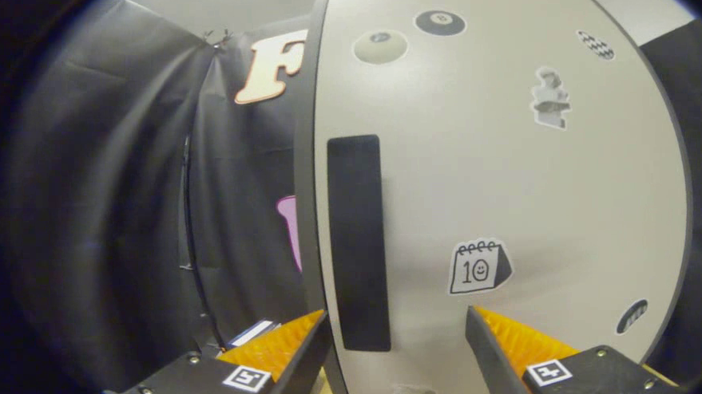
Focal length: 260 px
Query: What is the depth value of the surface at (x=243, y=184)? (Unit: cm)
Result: The depth is 73.5cm.
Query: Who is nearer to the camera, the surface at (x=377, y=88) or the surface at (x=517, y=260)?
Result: The surface at (x=517, y=260) is in front.
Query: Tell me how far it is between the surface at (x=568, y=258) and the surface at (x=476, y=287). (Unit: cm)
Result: It's about 6.6cm.
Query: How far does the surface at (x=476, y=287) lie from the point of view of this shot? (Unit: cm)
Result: Roughly 12.9cm from the viewpoint.
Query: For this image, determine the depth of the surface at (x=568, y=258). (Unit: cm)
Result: That's 11.7cm.
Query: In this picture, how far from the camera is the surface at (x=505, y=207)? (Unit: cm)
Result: It's about 12.9cm away.
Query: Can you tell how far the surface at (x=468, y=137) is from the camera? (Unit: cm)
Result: I'd say 13.6cm.
